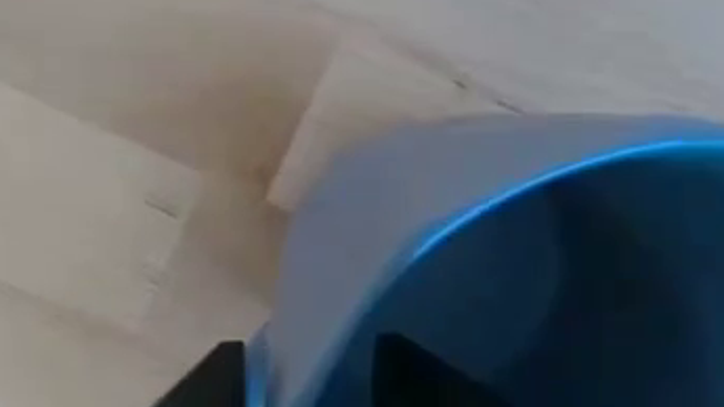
Taking depth into account, pixel 607,91 and pixel 267,202 are 8.4 cm apart.
Seen from the camera, pixel 464,103 lies at a depth of 17.0 cm.
The 3D distance between pixel 464,103 and pixel 483,313 comes to 5.0 cm.
The distance from the camera to pixel 483,313 is 17.0 cm.
Measured from the camera, the closer of pixel 607,91 and pixel 3,72 is pixel 3,72.
As far as I can tell, pixel 55,221 is 15.9 cm from the camera.
